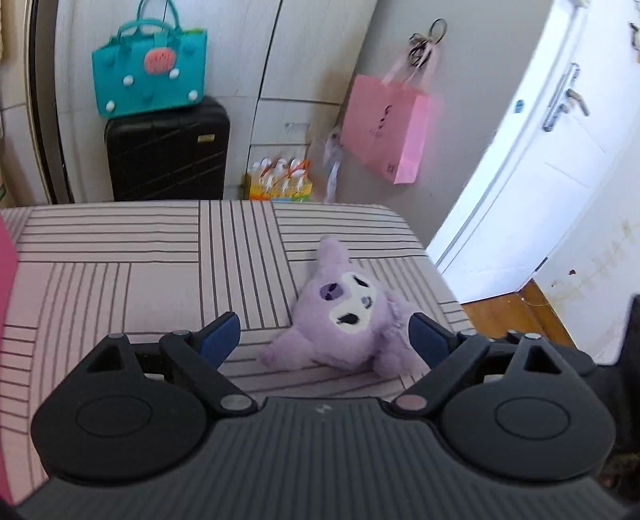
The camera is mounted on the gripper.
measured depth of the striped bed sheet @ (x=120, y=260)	0.19 meters
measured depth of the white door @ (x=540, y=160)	0.65 meters
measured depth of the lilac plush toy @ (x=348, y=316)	0.17 meters
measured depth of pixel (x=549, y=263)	1.23 meters
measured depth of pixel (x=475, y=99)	0.58 meters
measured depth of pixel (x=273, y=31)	0.75 meters
